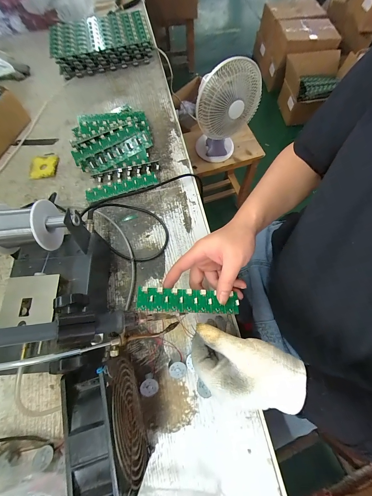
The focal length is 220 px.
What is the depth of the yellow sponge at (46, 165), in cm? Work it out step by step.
Endpoints: (30, 167), (57, 167)
Actual size ≈ 5.8 cm
Apparent size = 57 - 30 = 27 px
Distance from the camera = focal length × actual size / apparent size = 220 × 5.8 / 27 = 47.3 cm
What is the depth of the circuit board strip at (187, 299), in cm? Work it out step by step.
Endpoints: (136, 300), (239, 302)
Actual size ≈ 13.8 cm
Apparent size = √((239 - 136)² + (302 - 300)²) = 103 px
Distance from the camera = focal length × actual size / apparent size = 220 × 13.8 / 103 = 29.5 cm
